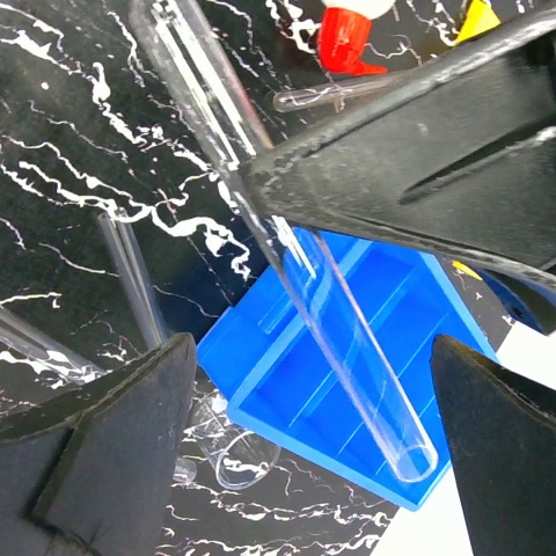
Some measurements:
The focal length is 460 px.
Move the test tube near 181,45, not the camera: which way, horizontally, gets it centred in the image?
right
Considering only the vertical axis of the image, is the bottle near 346,22 down or up from the blue bin near 258,353?
up
I'm trying to figure out the layout here. Is the test tube near 181,45 on the left or the right of the bottle near 346,22 in the photo?
left
In this wrist-camera shot, is the blue bin near 258,353 to the right or the left of the bottle near 346,22?
left
compared to the blue bin near 258,353, is the test tube near 181,45 farther from or closer to the camera?
closer
In the displayed image, does the blue bin near 258,353 lie down or up relative to the test tube near 181,45?
down
To reach the test tube near 181,45, which is stationary, would the bottle near 346,22 move closer to the camera or farther from the camera?
closer
